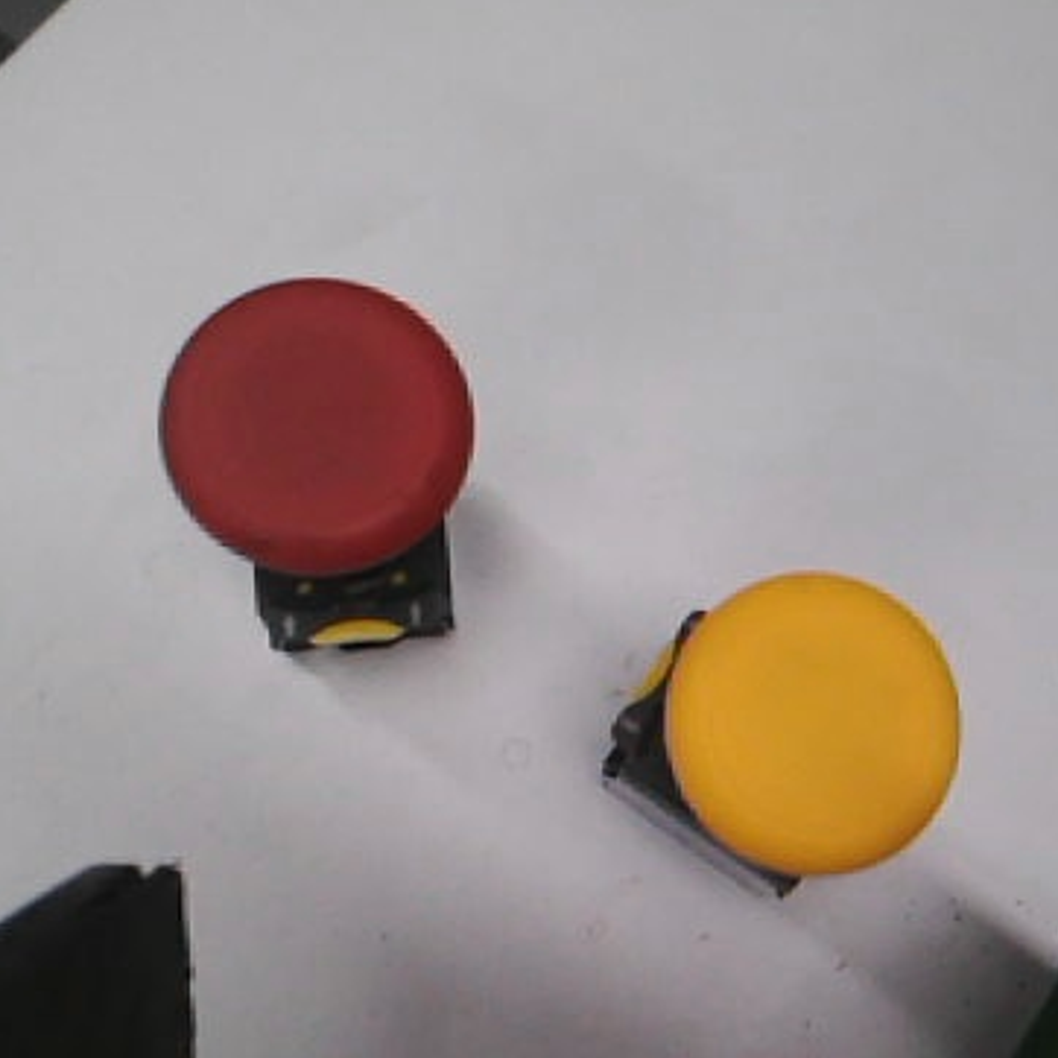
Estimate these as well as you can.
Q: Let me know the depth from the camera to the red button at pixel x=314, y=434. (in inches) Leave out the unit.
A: 7
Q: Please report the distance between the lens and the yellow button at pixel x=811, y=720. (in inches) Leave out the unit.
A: 7
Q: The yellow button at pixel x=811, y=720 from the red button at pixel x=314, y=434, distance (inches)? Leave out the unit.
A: 3
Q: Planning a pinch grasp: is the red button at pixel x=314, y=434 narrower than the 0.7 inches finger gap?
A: No
